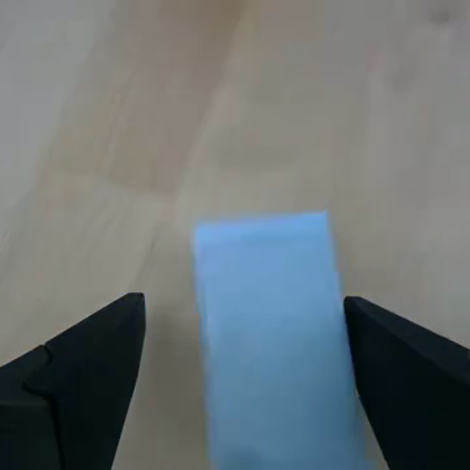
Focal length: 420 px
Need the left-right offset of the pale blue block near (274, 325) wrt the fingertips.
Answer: right by 0.3 in
